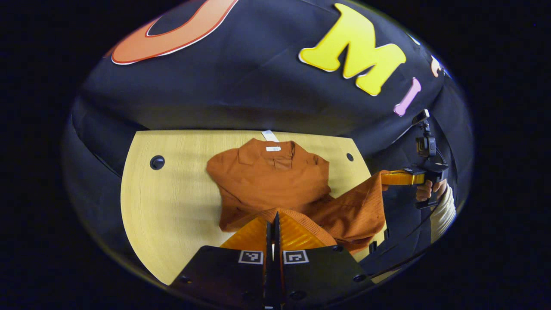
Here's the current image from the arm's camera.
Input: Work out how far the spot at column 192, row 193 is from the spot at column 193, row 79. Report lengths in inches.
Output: Somewhere around 14.8 in.
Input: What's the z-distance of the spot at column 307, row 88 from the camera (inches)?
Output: Roughly 13.4 in.
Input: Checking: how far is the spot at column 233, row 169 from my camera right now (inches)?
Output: The camera is 17.6 in from the spot at column 233, row 169.
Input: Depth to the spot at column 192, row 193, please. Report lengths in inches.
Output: Maybe 14.7 in.
